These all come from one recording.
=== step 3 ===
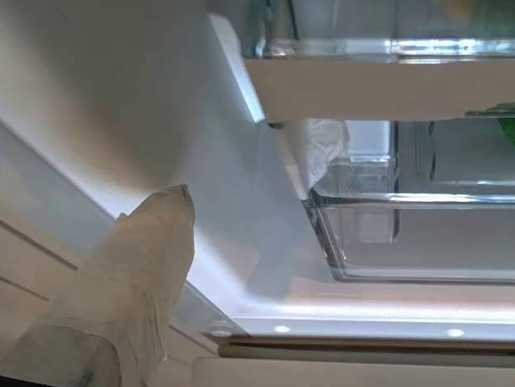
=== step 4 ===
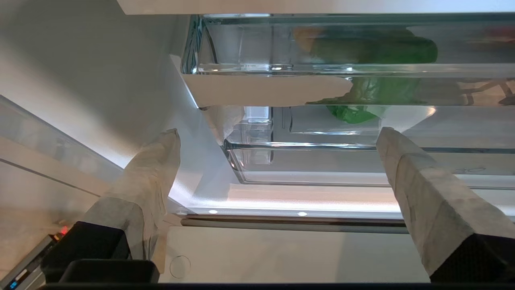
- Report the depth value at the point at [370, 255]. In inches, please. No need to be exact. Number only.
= 10
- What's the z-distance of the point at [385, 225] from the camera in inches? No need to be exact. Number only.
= 11
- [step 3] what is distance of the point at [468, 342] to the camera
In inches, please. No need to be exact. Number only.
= 10
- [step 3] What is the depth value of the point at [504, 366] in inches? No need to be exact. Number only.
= 10
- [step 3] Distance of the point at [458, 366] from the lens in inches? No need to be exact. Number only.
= 11
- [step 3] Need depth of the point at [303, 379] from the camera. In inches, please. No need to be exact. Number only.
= 11
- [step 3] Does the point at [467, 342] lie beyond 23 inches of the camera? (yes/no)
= No.
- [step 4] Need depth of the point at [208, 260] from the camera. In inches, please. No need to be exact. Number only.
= 10
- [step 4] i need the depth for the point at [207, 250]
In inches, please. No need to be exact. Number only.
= 10
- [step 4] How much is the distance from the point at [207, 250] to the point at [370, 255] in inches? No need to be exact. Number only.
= 6
